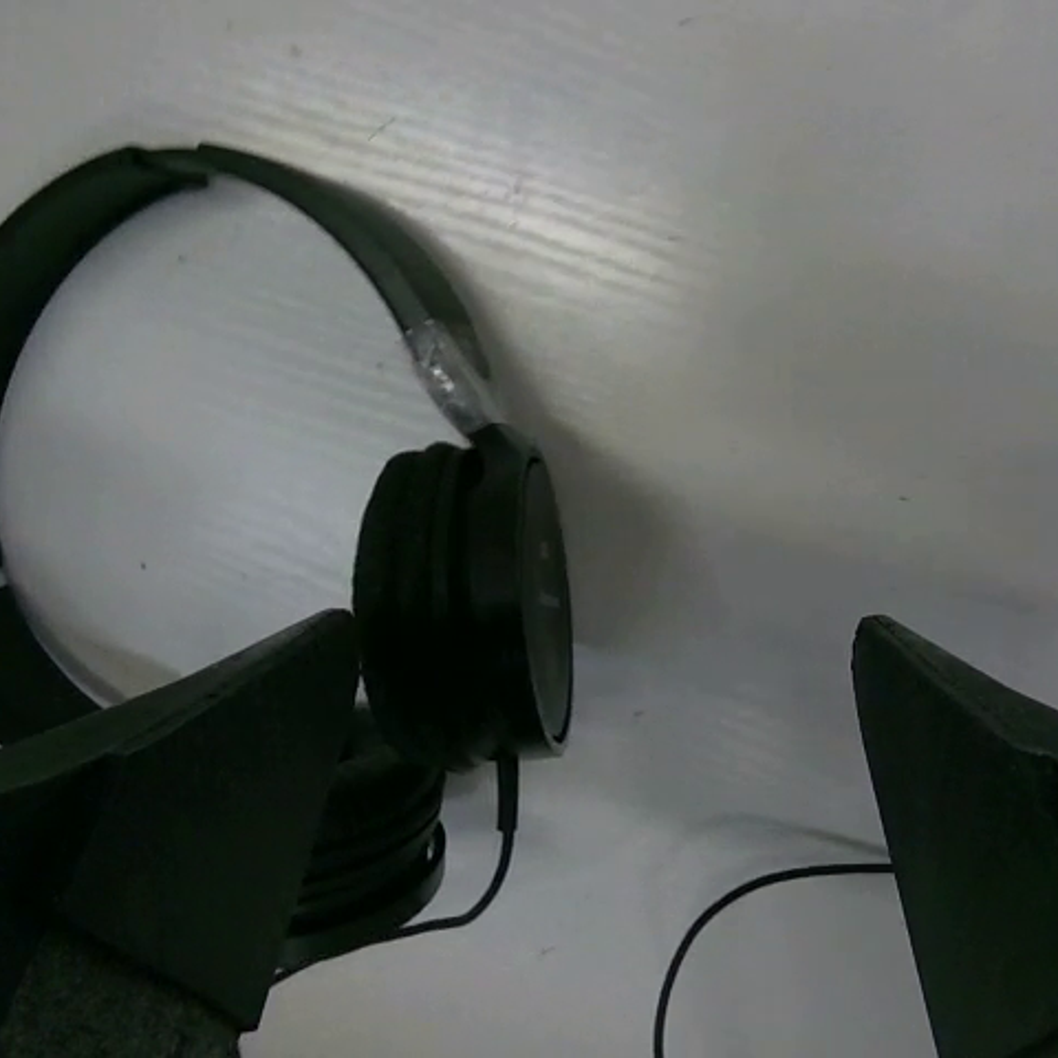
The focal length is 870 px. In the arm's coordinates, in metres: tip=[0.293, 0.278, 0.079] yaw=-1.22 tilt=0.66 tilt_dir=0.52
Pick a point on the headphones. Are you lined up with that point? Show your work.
Headphones: at (461, 596)
Spot straight below the gripper: (647, 542)
Offset right in the picture ≈ -0.026 m
Offset up in the picture ≈ 0.003 m
Picture right, in the arm's axes = (cos(yaw), sin(yaw)) = (cos(-1.22), sin(-1.22)) = (0.344, -0.939)
Picture up, in the arm's axes = (-sin(yaw), cos(yaw)) = (0.939, 0.344)
Move = offset right × picture right + offset up × picture up = -0.026 × (0.344, -0.939) + 0.003 × (0.939, 0.344) = (-0.006, 0.025) m
Goal = tip + move = (0.293, 0.278) + (-0.006, 0.025) = (0.287, 0.303) m
Length of the move = √((-0.006)² + 0.025²) = 0.026 m
Lined up (within 0.02 m)? 0.026 ≥ 0.02, so no
